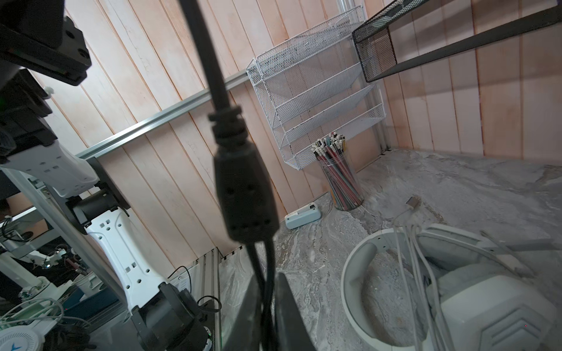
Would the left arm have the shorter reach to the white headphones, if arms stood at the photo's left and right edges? No
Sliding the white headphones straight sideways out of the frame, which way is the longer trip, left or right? Left
